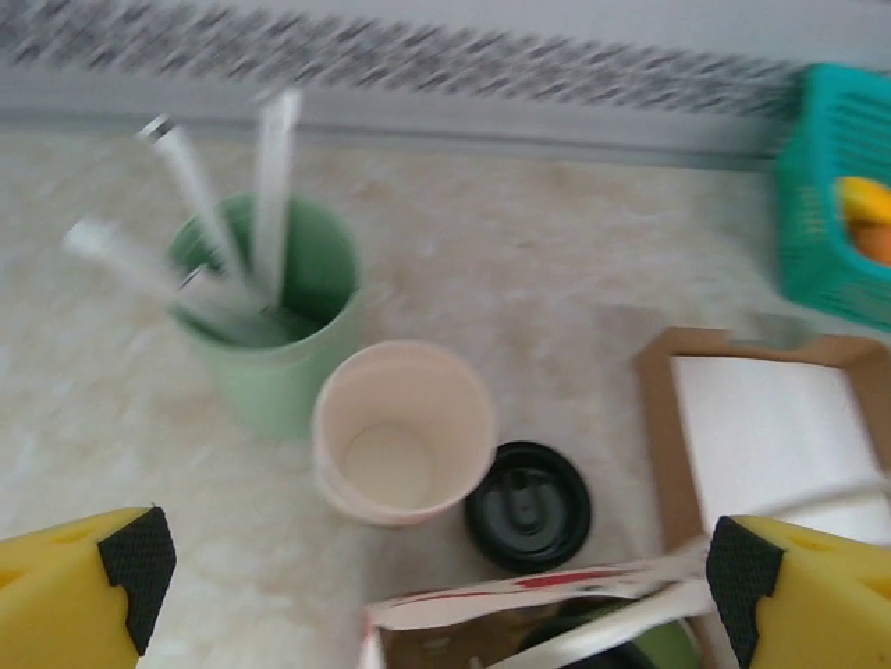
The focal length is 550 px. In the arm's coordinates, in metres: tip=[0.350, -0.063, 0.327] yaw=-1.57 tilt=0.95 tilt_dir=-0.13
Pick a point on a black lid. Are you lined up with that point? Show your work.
Black lid: at (528, 505)
Where the gripper would land, going straight down: (353, 602)
Gap right in the picture ≈ 0.118 m
Gap up in the picture ≈ 0.064 m
Picture right, in the arm's axes = (cos(yaw), sin(yaw)) = (cos(-1.57), sin(-1.57)) = (0.001, -1.000)
Picture up, in the arm's axes = (-sin(yaw), cos(yaw)) = (1.000, 0.001)
Move = gap right × picture right + gap up × picture up = 0.118 × (0.001, -1.000) + 0.064 × (1.000, 0.001) = (0.064, -0.118) m
New position = tip + move = (0.350, -0.063) + (0.064, -0.118) = (0.414, -0.181) m
Length of the move = √(0.064² + (-0.118)²) = 0.134 m
Lined up (within 0.02 m)? 0.134 ≥ 0.02, so no
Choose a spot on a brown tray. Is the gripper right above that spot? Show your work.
Brown tray: at (659, 420)
Where the gripper would land, going straight down: (353, 602)
Gap right in the picture ≈ 0.232 m
Gap up in the picture ≈ 0.134 m
Picture right, in the arm's axes = (cos(yaw), sin(yaw)) = (cos(-1.57), sin(-1.57)) = (0.001, -1.000)
Picture up, in the arm's axes = (-sin(yaw), cos(yaw)) = (1.000, 0.001)
Move = gap right × picture right + gap up × picture up = 0.232 × (0.001, -1.000) + 0.134 × (1.000, 0.001) = (0.134, -0.232) m
New position = tip + move = (0.350, -0.063) + (0.134, -0.232) = (0.484, -0.295) m
Length of the move = √(0.134² + (-0.232)²) = 0.268 m
Lined up (within 0.02 m)? 0.268 ≥ 0.02, so no
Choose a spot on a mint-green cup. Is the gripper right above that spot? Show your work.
Mint-green cup: at (286, 349)
Where the gripper would land, going straight down: (353, 602)
Gap right in the picture ≈ -0.049 m
Gap up in the picture ≈ 0.109 m
Picture right, in the arm's axes = (cos(yaw), sin(yaw)) = (cos(-1.57), sin(-1.57)) = (0.001, -1.000)
Picture up, in the arm's axes = (-sin(yaw), cos(yaw)) = (1.000, 0.001)
Move = gap right × picture right + gap up × picture up = -0.049 × (0.001, -1.000) + 0.109 × (1.000, 0.001) = (0.109, 0.049) m
New position = tip + move = (0.350, -0.063) + (0.109, 0.049) = (0.459, -0.014) m
Length of the move = √(0.109² + 0.049²) = 0.120 m
Lined up (within 0.02 m)? 0.120 ≥ 0.02, so no
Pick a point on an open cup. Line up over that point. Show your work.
Open cup: at (405, 434)
Where the gripper would land, going straight down: (353, 602)
Gap right in the picture ≈ 0.025 m
Gap up in the picture ≈ 0.103 m
Picture right, in the arm's axes = (cos(yaw), sin(yaw)) = (cos(-1.57), sin(-1.57)) = (0.001, -1.000)
Picture up, in the arm's axes = (-sin(yaw), cos(yaw)) = (1.000, 0.001)
Move = gap right × picture right + gap up × picture up = 0.025 × (0.001, -1.000) + 0.103 × (1.000, 0.001) = (0.103, -0.025) m
New position = tip + move = (0.350, -0.063) + (0.103, -0.025) = (0.453, -0.088) m
Length of the move = √(0.103² + (-0.025)²) = 0.106 m
Lined up before the move (within 0.02 m)? 0.106 ≥ 0.02, so no
